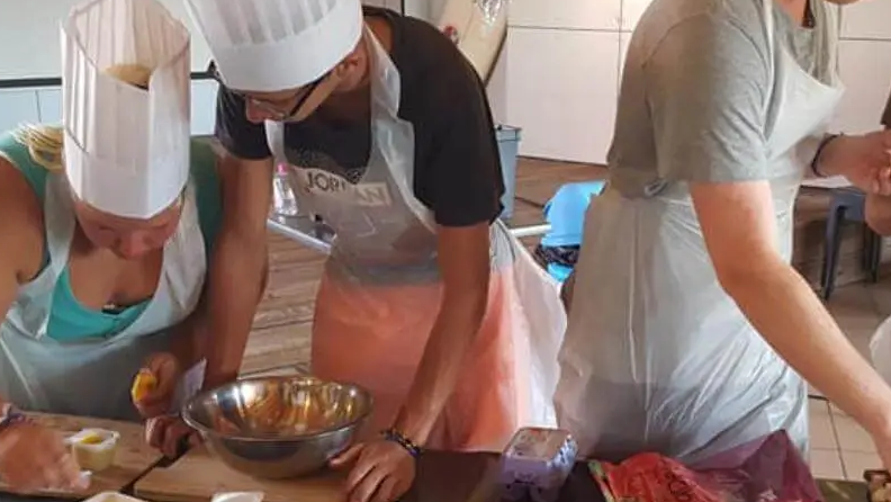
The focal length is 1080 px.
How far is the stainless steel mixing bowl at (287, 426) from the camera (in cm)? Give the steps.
Endpoints: (182, 412), (370, 412)
Actual size ≈ 25.9 cm
Size in the image = 370 - 182 = 188 px
Distance = focal length × actual size / size in the image = 1080 × 25.9 / 188 = 148.8 cm
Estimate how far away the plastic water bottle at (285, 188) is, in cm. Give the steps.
Endpoints: (284, 163), (284, 216)
Actual size ≈ 22.4 cm
Size in the image = 216 - 163 = 53 px
Distance = focal length × actual size / size in the image = 1080 × 22.4 / 53 = 456.5 cm
